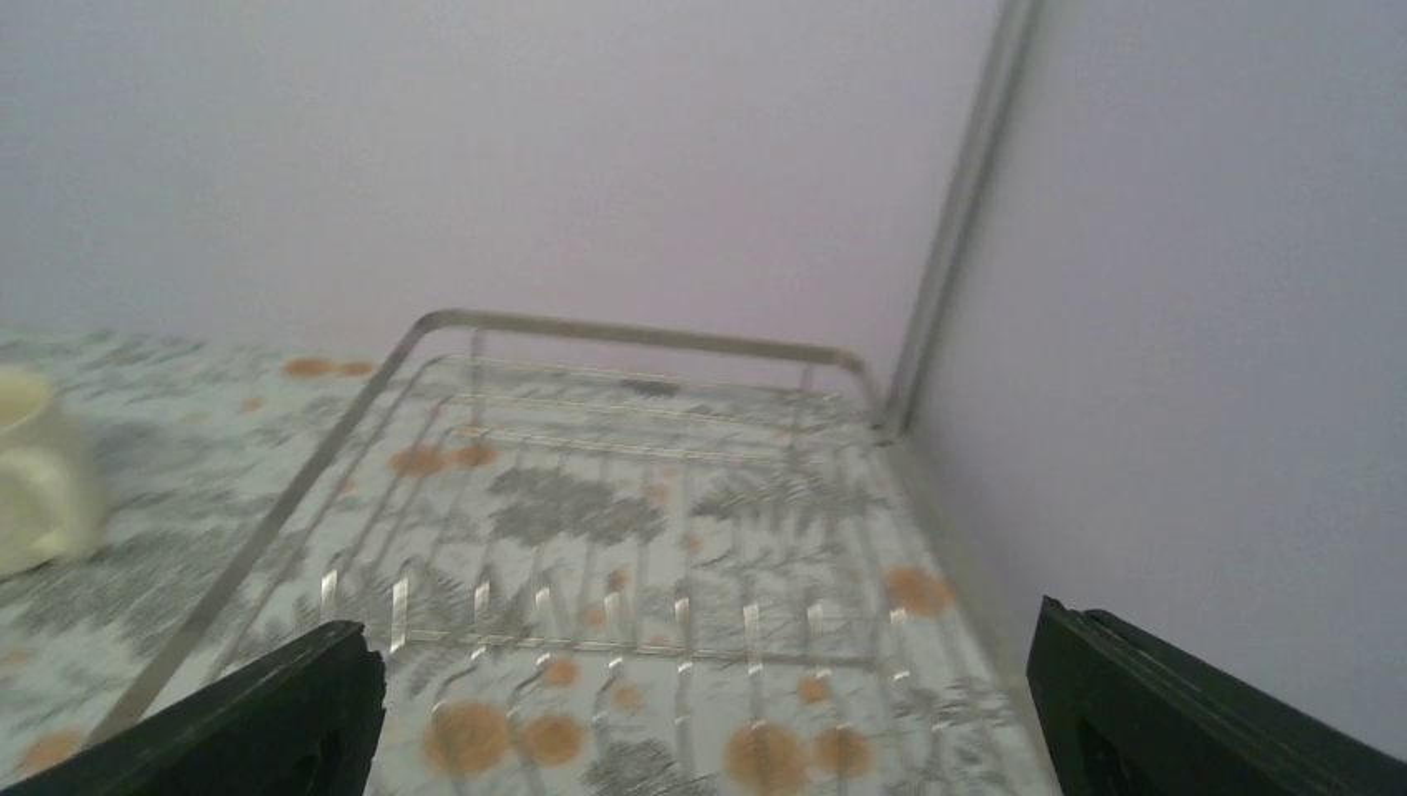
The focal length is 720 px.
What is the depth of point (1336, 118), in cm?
30.8
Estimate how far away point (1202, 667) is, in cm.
7.4
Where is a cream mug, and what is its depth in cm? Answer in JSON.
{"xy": [50, 490], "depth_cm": 35.9}
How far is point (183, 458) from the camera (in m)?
0.491
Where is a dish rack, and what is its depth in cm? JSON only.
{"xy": [618, 548], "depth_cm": 47.2}
